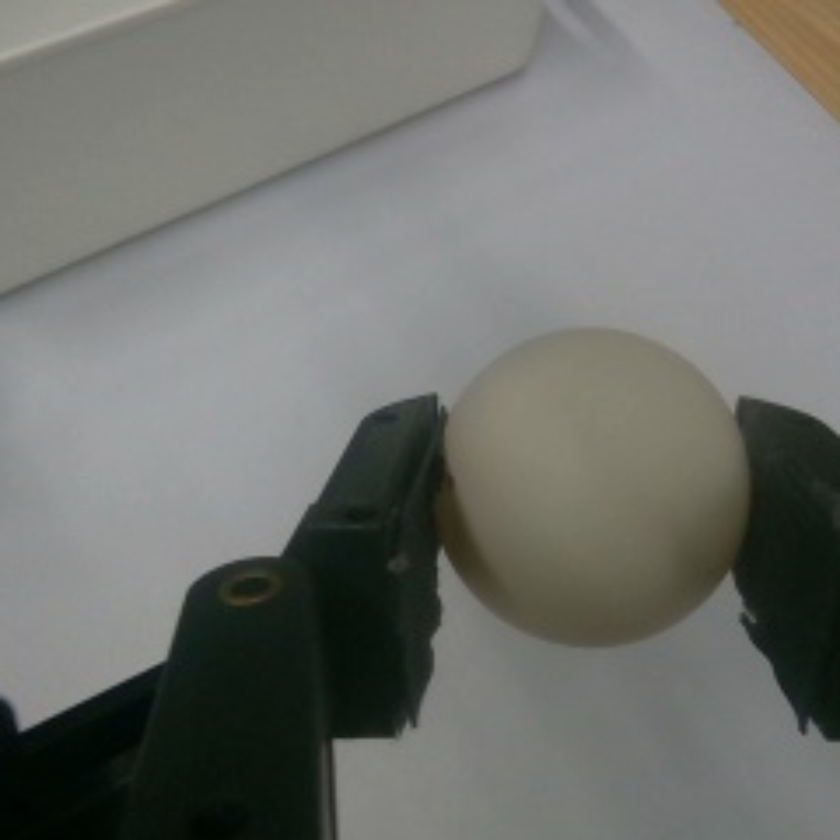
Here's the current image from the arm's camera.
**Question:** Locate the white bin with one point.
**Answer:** 120,106

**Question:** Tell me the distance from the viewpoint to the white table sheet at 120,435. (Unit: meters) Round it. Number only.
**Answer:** 0.26

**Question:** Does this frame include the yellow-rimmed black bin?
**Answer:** No.

